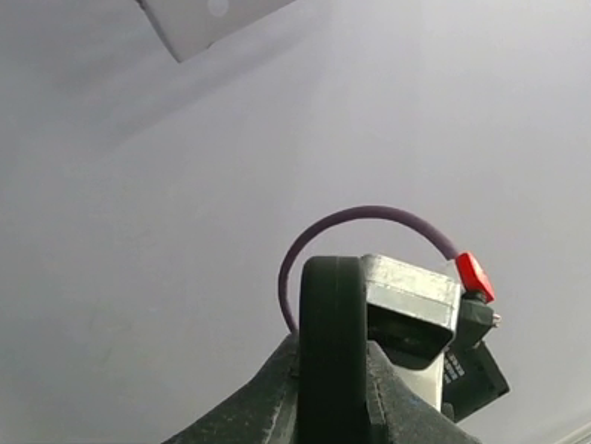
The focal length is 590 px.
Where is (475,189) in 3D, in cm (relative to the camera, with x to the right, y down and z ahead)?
(24.0, -4.2, 76.7)

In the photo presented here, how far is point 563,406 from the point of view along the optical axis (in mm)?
814

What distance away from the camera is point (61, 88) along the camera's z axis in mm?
746

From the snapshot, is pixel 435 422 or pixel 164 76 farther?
pixel 164 76

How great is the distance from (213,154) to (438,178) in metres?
0.290

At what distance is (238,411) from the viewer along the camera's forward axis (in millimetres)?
92

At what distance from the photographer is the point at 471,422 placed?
2.629 ft

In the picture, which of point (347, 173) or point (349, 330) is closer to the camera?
point (349, 330)

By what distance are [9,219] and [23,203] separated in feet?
0.086

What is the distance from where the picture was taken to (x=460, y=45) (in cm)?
75.1

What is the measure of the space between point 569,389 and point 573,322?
0.104 m

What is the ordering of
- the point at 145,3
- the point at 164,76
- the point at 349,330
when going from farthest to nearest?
the point at 164,76 → the point at 145,3 → the point at 349,330

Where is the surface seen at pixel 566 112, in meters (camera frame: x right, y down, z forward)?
(0.362, -0.146, 0.765)

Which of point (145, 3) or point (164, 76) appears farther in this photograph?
point (164, 76)

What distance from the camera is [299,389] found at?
105 millimetres

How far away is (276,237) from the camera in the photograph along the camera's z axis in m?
0.755

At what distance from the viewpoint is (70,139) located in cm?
74.6

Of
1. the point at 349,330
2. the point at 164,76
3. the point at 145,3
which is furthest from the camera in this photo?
the point at 164,76

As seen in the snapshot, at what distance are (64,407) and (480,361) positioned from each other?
0.625 m

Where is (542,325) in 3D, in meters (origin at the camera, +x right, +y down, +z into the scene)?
(0.352, 0.146, 0.794)

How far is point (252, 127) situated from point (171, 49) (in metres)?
0.180

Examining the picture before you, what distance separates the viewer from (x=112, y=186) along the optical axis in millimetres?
747

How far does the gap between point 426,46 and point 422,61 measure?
1.9 cm
